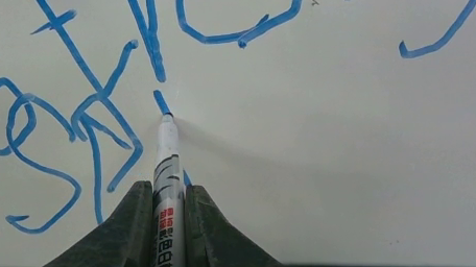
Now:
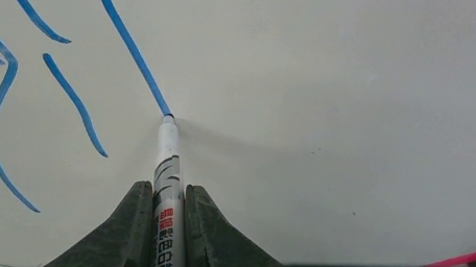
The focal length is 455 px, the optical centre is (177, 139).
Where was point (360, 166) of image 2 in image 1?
[434, 258]
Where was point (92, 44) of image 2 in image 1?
[212, 138]
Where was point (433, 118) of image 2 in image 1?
out of view
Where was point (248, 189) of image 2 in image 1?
out of view
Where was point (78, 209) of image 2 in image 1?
out of view
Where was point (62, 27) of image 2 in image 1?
[189, 123]
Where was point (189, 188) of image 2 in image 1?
on the gripper
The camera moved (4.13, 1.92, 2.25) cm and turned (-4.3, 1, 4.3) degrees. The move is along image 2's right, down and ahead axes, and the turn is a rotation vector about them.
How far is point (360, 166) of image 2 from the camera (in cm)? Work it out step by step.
Match in image 1: (434, 258)
Lens distortion: small
Corrected for the turn = (434, 258) rotated by (4.3, -1, -4.3) degrees = (427, 203)
Disparity in x = 427 − 360 = 67 px
Pixels from centre = 427 − 177 = 250 px
Depth = (focal length × move right − pixels from centre × move ahead) / disparity = (455 × 4.13 − 250 × 2.25) / 67 = (1879.15 − 562.5) / 67 = 1316.65 / 67 = 19.7 cm
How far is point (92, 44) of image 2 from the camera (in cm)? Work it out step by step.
Match in image 1: (212, 138)
Lens distortion: small
Corrected for the turn = (212, 138) rotated by (4.3, -1, -4.3) degrees = (203, 102)
Disparity in x = 203 − 92 = 111 px
Pixels from centre = 203 − 177 = 26 px
Depth = (focal length × move right − pixels from centre × move ahead) / disparity = (455 × 4.13 − 26 × 2.25) / 111 = (1879.15 − 58.5) / 111 = 1820.65 / 111 = 16.4 cm
